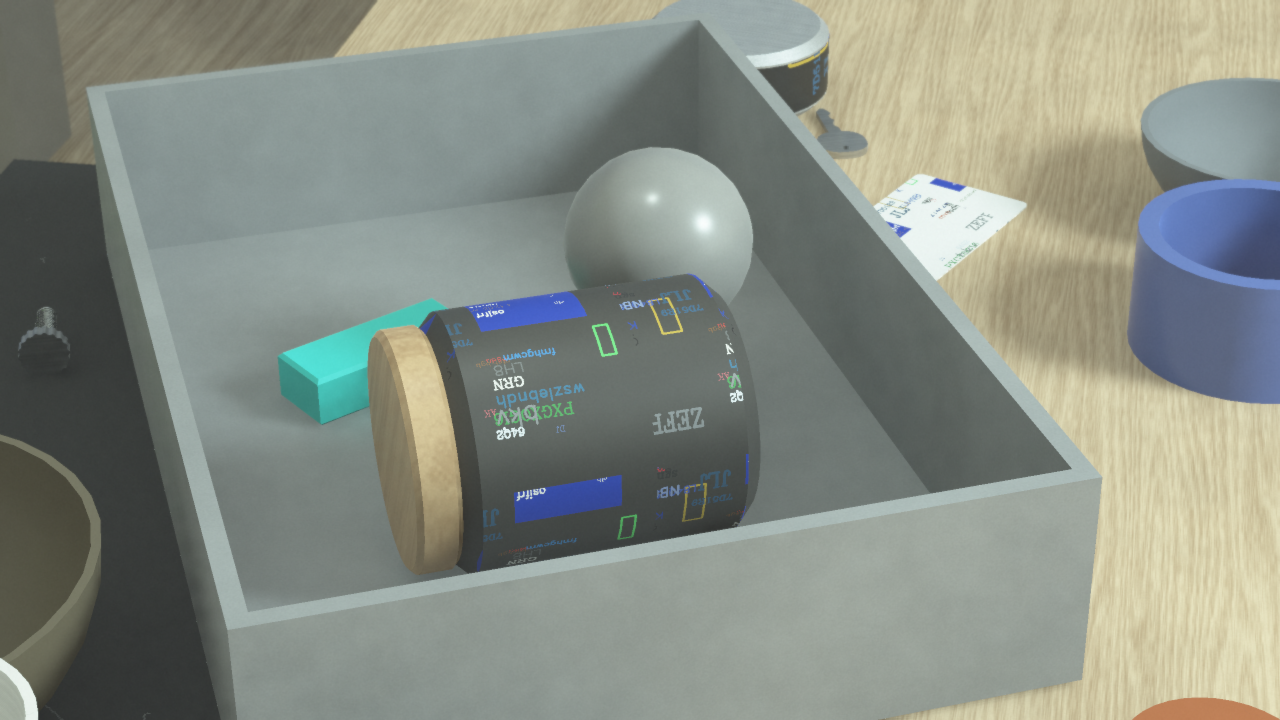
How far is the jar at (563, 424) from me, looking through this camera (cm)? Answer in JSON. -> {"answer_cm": 78.2}
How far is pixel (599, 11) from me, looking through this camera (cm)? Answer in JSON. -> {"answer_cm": 126.6}
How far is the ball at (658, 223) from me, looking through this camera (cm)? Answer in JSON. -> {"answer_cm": 85.5}
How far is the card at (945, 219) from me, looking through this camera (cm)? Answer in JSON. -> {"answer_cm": 106.0}
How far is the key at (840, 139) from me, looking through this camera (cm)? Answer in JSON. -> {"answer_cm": 112.4}
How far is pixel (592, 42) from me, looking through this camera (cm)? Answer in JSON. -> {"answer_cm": 104.5}
